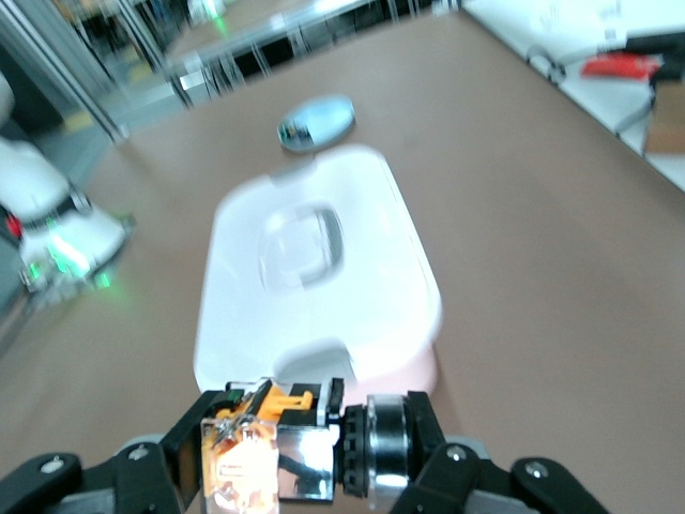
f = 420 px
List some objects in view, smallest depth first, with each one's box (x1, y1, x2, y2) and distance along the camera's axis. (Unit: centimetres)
- white plastic storage box: [195, 146, 441, 404], 42.3 cm
- light blue oval object: [278, 95, 355, 153], 96.9 cm

